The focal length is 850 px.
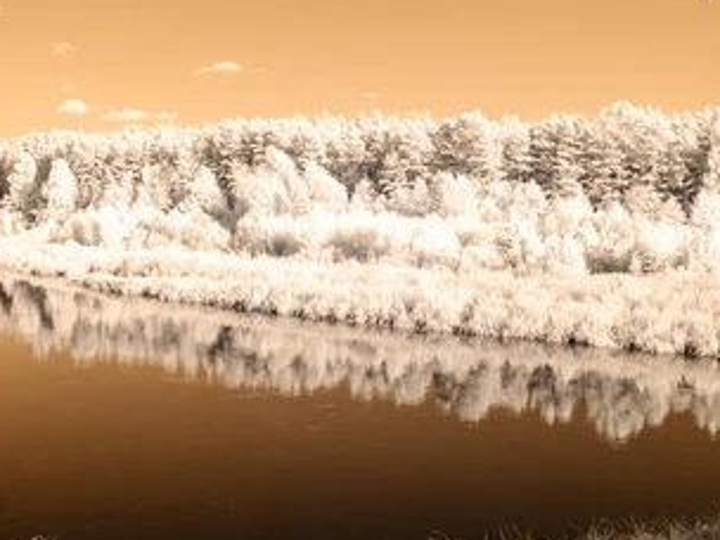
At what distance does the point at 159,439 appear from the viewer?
58.7 ft

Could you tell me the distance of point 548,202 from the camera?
228ft

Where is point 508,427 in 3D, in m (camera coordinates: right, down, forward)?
(3.25, 3.48, 18.87)

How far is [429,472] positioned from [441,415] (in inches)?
157

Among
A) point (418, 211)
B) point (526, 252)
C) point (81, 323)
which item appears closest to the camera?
point (81, 323)

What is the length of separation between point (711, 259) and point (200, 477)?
32329 mm

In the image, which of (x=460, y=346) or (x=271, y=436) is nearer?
(x=271, y=436)

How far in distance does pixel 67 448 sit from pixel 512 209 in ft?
151

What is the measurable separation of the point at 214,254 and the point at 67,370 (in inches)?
1110

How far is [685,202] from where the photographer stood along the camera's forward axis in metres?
73.2

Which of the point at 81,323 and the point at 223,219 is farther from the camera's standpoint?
the point at 223,219

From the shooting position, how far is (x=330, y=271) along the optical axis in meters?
42.7

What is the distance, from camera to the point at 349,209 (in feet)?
223

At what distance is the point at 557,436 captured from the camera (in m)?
18.2

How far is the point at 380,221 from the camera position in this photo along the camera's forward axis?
179ft

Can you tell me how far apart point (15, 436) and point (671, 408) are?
15.0 metres

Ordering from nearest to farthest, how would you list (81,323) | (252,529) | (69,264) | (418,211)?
(252,529)
(81,323)
(69,264)
(418,211)

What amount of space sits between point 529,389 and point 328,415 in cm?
578

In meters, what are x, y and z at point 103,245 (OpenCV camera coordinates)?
(-20.18, -1.93, 66.44)

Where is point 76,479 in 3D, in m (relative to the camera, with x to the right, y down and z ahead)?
(-5.11, 3.79, 15.27)

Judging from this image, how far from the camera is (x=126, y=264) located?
165ft

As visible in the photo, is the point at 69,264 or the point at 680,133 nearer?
the point at 69,264

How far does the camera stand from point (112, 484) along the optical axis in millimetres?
15093
